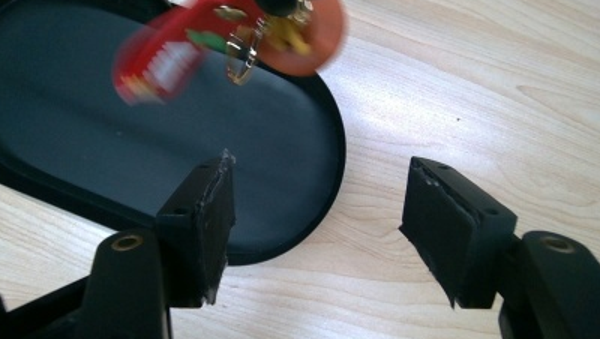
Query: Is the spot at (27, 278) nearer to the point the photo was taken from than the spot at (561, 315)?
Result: no
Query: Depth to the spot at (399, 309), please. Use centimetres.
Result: 23.9 centimetres
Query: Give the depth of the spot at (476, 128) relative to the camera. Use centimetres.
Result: 24.7 centimetres
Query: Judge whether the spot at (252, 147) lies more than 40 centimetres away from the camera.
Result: no
